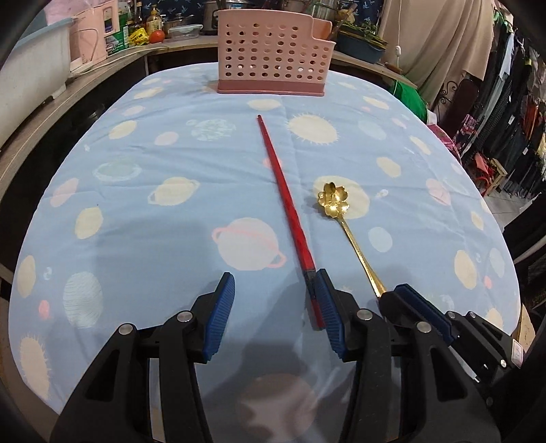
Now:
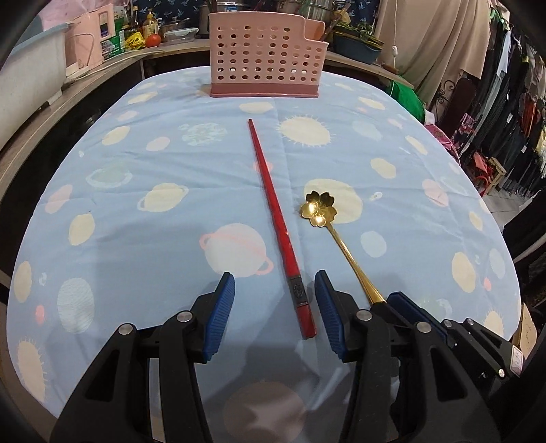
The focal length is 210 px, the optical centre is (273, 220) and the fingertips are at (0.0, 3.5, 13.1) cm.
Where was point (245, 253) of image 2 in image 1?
[258, 247]
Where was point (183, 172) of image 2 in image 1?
[194, 167]
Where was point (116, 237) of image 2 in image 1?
[124, 231]
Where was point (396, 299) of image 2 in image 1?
[402, 290]
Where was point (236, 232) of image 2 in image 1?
[248, 226]
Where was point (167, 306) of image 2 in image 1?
[174, 302]
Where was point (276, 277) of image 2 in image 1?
[288, 271]
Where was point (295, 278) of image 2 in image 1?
[309, 271]
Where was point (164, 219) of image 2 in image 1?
[175, 213]
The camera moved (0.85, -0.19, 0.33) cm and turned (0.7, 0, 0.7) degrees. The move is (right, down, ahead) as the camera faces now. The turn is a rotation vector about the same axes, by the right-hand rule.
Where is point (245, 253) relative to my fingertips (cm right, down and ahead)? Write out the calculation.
Match in image 1: (258, 247)
Lens distortion: small
Without the rotation = (258, 247) rotated by (-0.7, 0, -0.7) degrees = (258, 250)
Disparity in x = 258 - 245 = 13 px
Pixels from centre = 258 - 273 = -15 px
Depth = (focal length · move right - pixels from centre · move ahead) / disparity = (210 · 0.85 - (-15) · 0.33) / 13 = (178.5 - (-4.95)) / 13 = 183.45 / 13 = 14.1 cm
Right of the camera = (x - centre x) · depth / focal length = (245 - 273) · 14.1 / 210 = -1.9 cm
Down from the camera = (y - centre y) · depth / focal length = (253 - 220) · 14.1 / 210 = 2.2 cm
From the fingertips = (right, down, depth) - fingertips = (-1.9, 2.2, 14.1) - (0.0, 3.5, 13.1) = (-1.9, -1.3, 1.0) cm
If I closed now, would that point be between the fingertips? maybe
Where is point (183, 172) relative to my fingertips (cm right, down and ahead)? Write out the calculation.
Match in image 1: (194, 167)
Lens distortion: too large to triangulate
Estimated depth ≈ 17.8 cm
Right of the camera ≈ -8.3 cm
Down from the camera ≈ -4.5 cm
From the fingertips = (right, down, depth) - fingertips = (-8.3, -4.5, 17.8) - (0.0, 3.5, 13.1) = (-8.3, -8.0, 4.7) cm
If I closed now, would that point be between the fingertips? no
